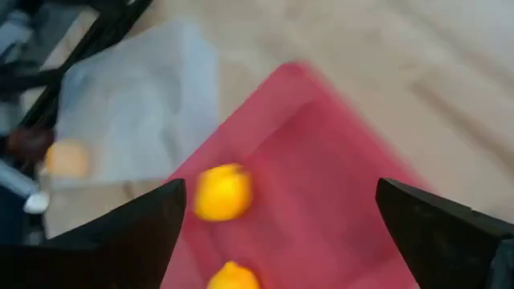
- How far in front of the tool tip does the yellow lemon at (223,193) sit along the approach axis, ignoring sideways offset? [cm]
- 13.1 cm
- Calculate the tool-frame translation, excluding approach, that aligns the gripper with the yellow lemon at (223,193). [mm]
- 49 mm left and 81 mm down
